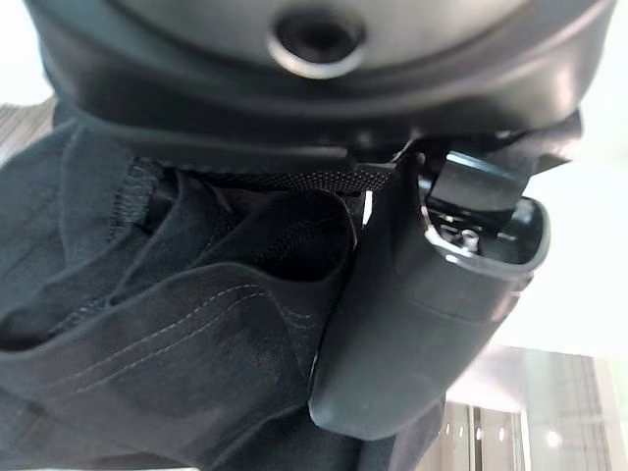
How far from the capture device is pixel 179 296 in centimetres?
7.5

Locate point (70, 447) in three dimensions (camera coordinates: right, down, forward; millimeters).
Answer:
(-77, 59, 86)

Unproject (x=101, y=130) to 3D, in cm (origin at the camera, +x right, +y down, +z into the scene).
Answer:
(-4.1, -2.1, 5.3)

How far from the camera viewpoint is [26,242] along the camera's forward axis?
0.080 meters

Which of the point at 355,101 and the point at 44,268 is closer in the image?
the point at 355,101

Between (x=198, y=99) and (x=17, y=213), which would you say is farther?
(x=17, y=213)

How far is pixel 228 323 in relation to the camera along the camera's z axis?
0.081 metres

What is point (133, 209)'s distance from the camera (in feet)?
0.252

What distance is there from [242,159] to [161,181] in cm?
2.8

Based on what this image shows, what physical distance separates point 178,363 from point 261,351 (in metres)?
0.022

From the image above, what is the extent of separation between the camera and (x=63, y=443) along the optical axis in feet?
0.280

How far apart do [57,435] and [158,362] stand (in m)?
0.040

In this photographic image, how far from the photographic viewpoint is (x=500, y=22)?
38 millimetres

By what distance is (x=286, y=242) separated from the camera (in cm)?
7.9

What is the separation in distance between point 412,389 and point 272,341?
39 mm

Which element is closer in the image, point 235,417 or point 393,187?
point 393,187

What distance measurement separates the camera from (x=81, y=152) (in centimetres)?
7.6

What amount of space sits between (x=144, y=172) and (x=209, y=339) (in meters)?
0.046

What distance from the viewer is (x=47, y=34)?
4.0 cm

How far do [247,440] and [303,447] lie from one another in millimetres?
19

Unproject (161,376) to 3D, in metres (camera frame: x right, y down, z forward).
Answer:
(-0.046, 0.036, 0.082)
